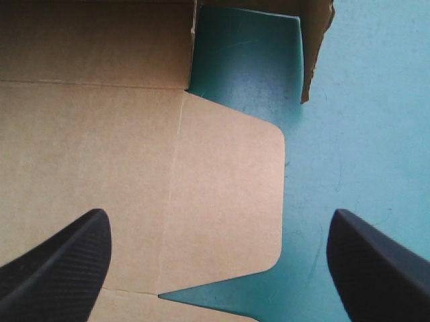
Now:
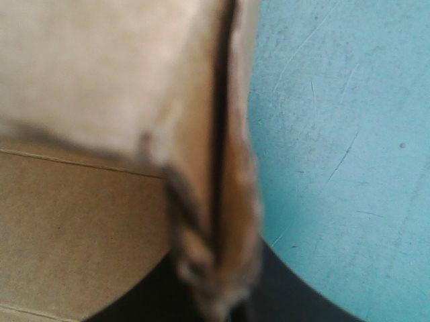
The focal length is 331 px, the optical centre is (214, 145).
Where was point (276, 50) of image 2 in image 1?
out of view
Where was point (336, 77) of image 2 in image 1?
out of view
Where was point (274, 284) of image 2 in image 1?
on the gripper
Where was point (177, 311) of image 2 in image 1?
on the gripper
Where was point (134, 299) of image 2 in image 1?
on the gripper
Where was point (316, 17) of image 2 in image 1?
out of view
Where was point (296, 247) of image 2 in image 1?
[216, 96]
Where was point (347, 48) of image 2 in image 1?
out of view
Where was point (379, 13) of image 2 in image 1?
out of view
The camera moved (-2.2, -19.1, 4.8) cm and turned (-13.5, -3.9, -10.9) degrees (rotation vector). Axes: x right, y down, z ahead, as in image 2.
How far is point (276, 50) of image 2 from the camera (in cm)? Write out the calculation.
In image 1: out of view, so can't triangulate
Estimated depth ~ 26.5 cm
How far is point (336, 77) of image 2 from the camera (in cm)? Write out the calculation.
In image 1: out of view, so can't triangulate
Estimated depth ~ 25.6 cm
